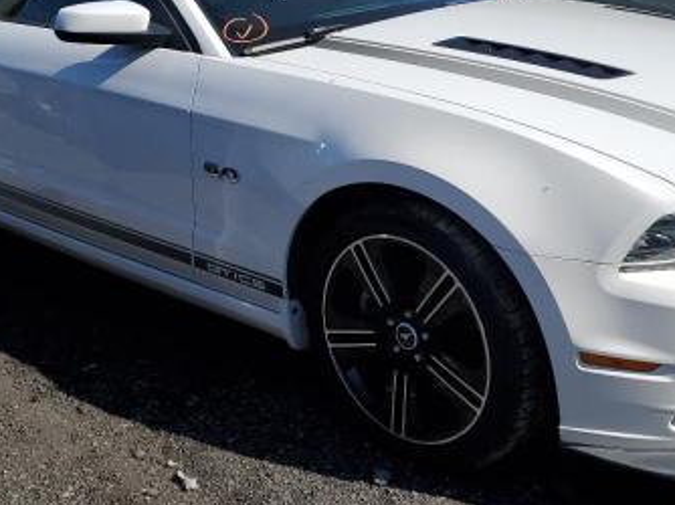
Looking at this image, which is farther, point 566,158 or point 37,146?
point 37,146

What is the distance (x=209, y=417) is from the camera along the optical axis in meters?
3.29

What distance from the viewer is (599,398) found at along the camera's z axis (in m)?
2.53

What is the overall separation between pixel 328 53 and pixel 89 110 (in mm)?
869

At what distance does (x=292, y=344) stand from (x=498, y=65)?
1022 millimetres

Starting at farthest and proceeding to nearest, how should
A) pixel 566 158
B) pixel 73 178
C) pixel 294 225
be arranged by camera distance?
pixel 73 178 → pixel 294 225 → pixel 566 158

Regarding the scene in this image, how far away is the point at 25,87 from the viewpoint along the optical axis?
3.76 metres

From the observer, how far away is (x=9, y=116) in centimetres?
388

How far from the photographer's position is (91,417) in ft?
10.9

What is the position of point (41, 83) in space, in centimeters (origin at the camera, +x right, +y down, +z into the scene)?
(-102, -58, 369)

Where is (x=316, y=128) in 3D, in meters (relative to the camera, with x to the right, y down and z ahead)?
(-0.06, -0.34, 2.89)

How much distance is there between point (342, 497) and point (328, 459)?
20 centimetres

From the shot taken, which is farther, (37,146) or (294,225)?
(37,146)

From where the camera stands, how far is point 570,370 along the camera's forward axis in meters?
2.53

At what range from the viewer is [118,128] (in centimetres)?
343

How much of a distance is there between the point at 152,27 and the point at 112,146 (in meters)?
0.41

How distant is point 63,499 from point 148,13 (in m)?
1.45

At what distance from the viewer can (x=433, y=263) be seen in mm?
2728

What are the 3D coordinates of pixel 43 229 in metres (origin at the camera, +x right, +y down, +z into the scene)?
(-1.09, -0.09, 3.97)

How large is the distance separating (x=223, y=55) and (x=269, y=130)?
0.36 metres

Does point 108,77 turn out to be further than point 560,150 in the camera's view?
Yes

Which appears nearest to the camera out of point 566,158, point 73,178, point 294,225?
point 566,158

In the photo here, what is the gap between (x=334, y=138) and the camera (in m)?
2.84
